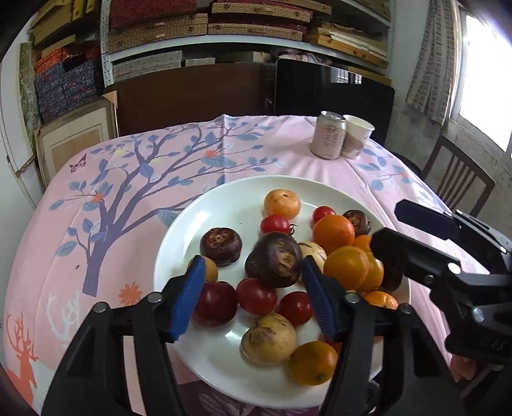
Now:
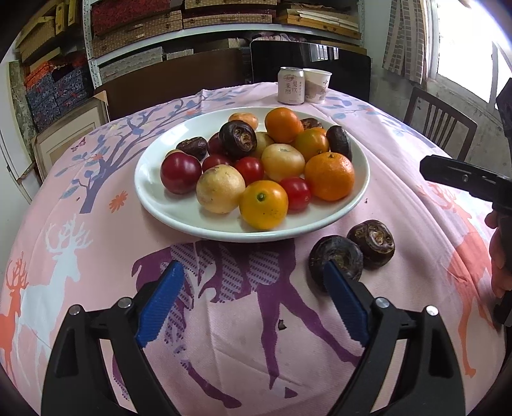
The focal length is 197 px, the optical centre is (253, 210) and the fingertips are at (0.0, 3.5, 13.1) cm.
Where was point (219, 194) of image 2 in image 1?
[273, 361]
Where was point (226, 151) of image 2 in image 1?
[270, 277]
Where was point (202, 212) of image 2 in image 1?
[242, 357]
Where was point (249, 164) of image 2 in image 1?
[300, 306]
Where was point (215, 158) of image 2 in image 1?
[255, 288]
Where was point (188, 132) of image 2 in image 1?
[215, 214]
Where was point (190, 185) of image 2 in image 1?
[226, 321]
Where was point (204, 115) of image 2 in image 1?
[232, 177]
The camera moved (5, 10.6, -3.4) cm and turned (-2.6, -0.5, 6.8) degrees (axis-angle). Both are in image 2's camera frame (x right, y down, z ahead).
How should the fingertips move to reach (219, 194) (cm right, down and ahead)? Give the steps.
Match in image 1: (273, 361)
Lens distortion: too large to triangulate
Estimated depth ≈ 14.5 cm
Right of the camera = (x − centre x) × depth / focal length = (219 − 253) × 14.5 / 197 = -2.5 cm
Down from the camera = (y − centre y) × depth / focal length = (194 − 210) × 14.5 / 197 = -1.2 cm
From the fingertips = (right, down, depth) − fingertips = (-2.5, -1.2, 14.5) − (0.0, 3.5, 13.1) = (-2.5, -4.7, 1.4) cm
Is that point where the fingertips would close? no
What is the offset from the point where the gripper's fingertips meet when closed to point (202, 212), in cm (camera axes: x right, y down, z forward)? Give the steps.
Match in image 1: (242, 357)
Lens distortion: too large to triangulate
Estimated depth ≈ 17.0 cm
Right of the camera = (x − centre x) × depth / focal length = (202 − 253) × 17.0 / 197 = -4.4 cm
Down from the camera = (y − centre y) × depth / focal length = (212 − 210) × 17.0 / 197 = 0.2 cm
From the fingertips = (right, down, depth) − fingertips = (-4.4, 0.2, 17.0) − (0.0, 3.5, 13.1) = (-4.4, -3.3, 3.9) cm
Is that point where the fingertips would close? no
